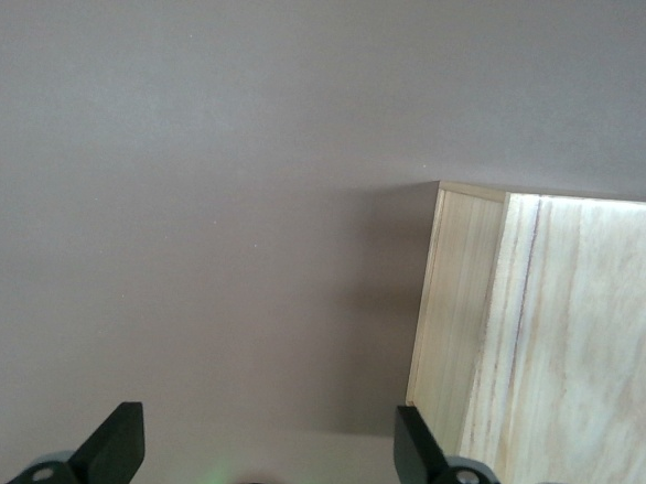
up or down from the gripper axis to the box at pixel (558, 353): down
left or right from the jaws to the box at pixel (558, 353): right
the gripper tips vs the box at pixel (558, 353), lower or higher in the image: lower
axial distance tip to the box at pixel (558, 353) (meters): 0.26
